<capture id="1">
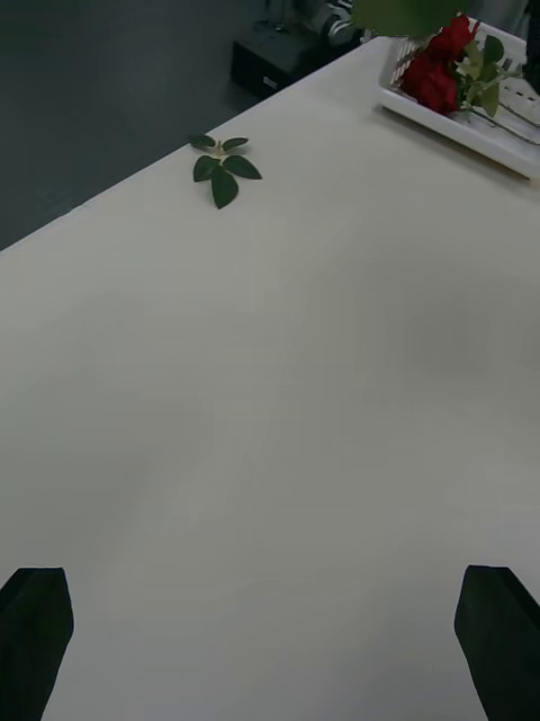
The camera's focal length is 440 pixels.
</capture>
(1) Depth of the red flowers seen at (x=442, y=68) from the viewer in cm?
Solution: 79 cm
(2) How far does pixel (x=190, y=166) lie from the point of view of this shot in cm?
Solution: 61 cm
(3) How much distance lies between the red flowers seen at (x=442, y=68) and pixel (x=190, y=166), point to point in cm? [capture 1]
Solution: 53 cm
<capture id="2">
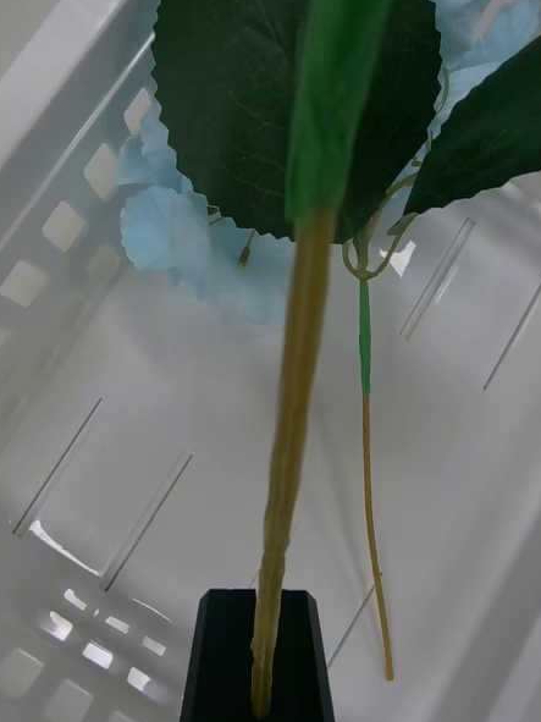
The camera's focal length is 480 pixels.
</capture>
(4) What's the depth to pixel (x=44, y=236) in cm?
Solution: 18 cm
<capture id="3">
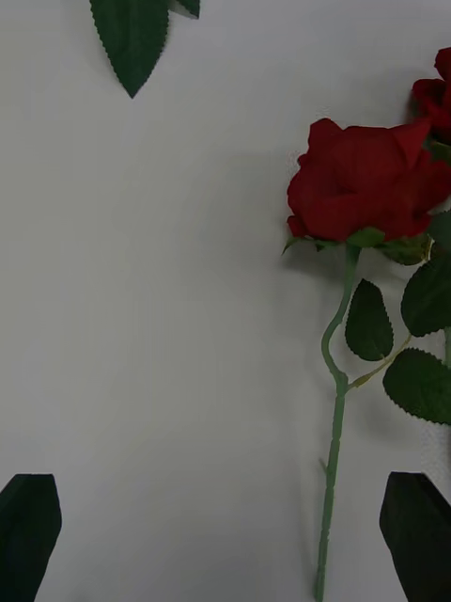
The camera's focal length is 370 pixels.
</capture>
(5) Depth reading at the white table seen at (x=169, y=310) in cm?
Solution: 23 cm
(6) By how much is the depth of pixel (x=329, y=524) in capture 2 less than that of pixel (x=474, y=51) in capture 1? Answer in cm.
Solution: 54 cm
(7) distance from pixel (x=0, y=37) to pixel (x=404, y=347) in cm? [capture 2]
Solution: 26 cm
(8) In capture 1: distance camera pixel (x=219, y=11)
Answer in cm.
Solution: 282 cm
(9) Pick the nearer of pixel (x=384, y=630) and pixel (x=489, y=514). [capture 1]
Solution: pixel (x=384, y=630)
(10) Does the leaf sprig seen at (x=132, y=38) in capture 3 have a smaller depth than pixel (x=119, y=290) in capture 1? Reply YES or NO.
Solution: YES
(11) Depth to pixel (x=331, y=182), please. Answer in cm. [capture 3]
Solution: 18 cm
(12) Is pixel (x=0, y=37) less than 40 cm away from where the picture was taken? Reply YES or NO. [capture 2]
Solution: YES
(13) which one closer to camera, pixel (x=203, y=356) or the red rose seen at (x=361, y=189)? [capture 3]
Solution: the red rose seen at (x=361, y=189)
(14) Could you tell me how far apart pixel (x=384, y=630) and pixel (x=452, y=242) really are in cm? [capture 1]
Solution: 50 cm
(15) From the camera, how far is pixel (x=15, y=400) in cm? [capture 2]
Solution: 22 cm
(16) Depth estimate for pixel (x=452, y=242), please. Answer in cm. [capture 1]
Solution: 62 cm
